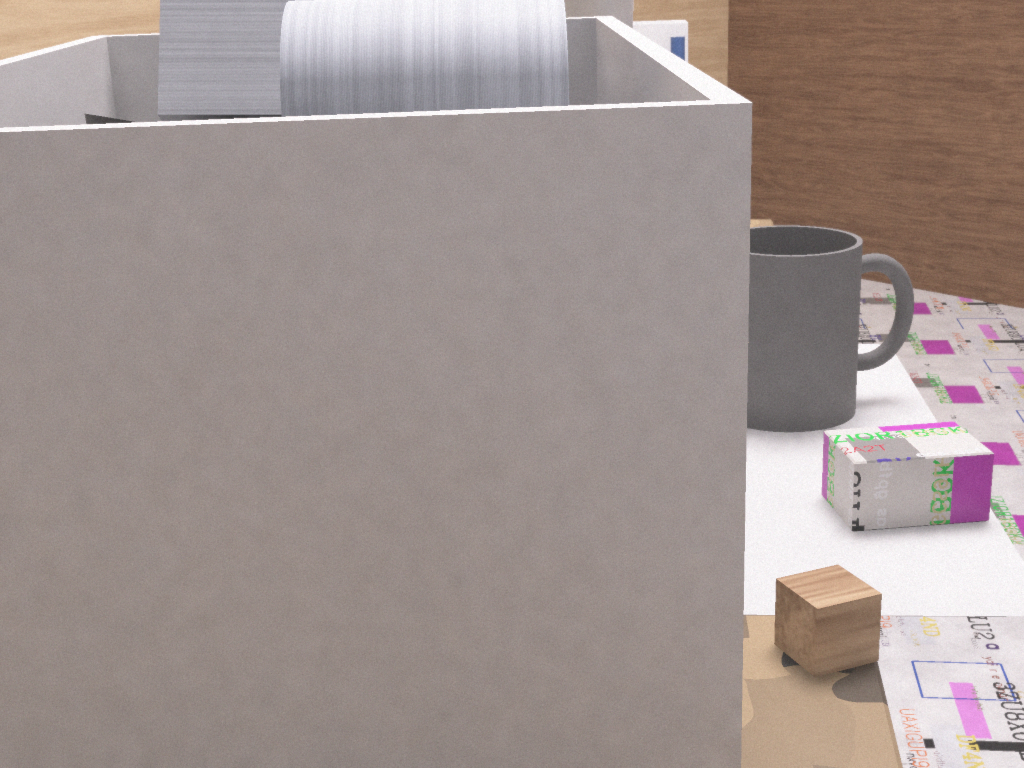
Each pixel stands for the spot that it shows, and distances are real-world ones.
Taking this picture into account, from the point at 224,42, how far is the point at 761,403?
0.34 meters

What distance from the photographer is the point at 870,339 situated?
3568 millimetres

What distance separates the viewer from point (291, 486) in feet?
1.21

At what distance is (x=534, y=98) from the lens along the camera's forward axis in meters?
0.47

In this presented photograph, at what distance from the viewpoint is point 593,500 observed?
371 millimetres

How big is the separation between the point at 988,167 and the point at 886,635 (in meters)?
2.07

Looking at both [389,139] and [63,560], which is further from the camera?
[63,560]

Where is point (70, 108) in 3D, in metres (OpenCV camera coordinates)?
(-0.198, -0.124, 0.626)

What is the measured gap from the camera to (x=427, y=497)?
37.0 cm

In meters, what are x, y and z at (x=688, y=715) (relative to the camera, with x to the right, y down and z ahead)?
(0.050, 0.093, 0.392)

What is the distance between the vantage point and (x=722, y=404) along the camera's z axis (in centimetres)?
36.4

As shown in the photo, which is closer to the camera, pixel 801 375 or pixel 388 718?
pixel 388 718

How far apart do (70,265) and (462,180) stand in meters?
0.10

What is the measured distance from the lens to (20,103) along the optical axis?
1.835ft

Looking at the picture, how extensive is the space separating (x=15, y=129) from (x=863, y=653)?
0.34 m

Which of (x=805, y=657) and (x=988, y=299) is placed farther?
(x=988, y=299)

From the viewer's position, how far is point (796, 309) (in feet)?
2.40
